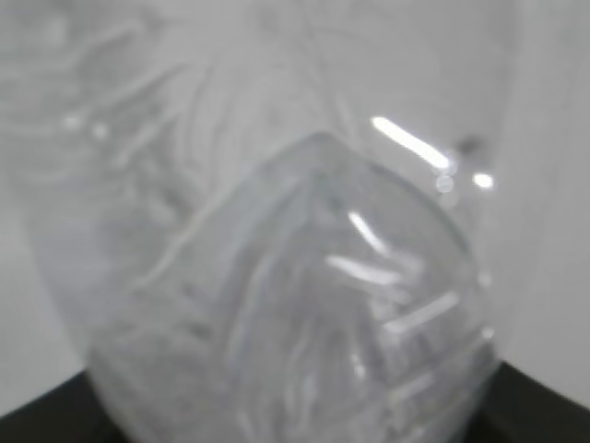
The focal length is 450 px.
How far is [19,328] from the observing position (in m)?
0.213

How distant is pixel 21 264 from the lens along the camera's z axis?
225mm

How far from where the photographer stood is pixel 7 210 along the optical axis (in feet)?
0.740

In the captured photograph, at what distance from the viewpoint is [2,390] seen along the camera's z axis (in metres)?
0.214
